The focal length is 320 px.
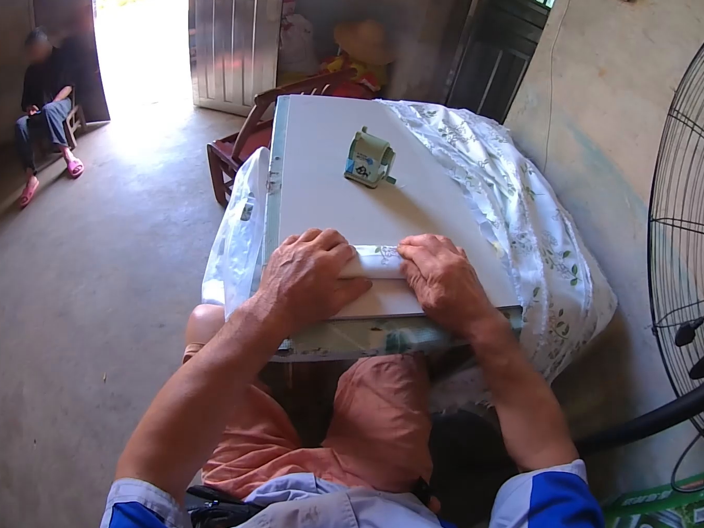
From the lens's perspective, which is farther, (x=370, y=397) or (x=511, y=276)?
(x=370, y=397)

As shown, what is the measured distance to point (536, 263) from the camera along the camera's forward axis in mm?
436

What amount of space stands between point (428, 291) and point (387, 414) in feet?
0.87

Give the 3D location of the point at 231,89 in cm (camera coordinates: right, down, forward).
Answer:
(-69.7, -100.1, 154.7)

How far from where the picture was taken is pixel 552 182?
714mm

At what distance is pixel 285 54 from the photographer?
1363 millimetres

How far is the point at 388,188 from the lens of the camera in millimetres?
517

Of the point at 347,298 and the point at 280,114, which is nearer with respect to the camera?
the point at 347,298

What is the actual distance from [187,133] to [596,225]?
1.92 m

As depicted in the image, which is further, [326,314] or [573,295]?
[573,295]

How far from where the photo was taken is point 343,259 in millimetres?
358

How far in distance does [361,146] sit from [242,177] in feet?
0.94

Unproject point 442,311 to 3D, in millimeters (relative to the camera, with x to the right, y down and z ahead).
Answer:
(103, 54, 354)

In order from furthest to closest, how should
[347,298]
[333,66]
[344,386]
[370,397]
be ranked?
[333,66] > [344,386] > [370,397] > [347,298]

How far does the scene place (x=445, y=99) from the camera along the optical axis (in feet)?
5.35

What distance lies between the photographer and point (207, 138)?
5.097 ft

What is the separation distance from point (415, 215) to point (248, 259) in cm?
28.4

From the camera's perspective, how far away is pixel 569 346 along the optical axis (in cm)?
44.3

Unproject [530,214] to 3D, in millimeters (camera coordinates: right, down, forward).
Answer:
(311, -85, 490)

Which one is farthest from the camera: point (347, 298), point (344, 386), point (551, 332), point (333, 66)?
point (333, 66)

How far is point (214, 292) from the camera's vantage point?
0.63 meters

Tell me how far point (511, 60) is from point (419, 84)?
0.58 metres

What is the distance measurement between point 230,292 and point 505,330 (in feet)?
1.34
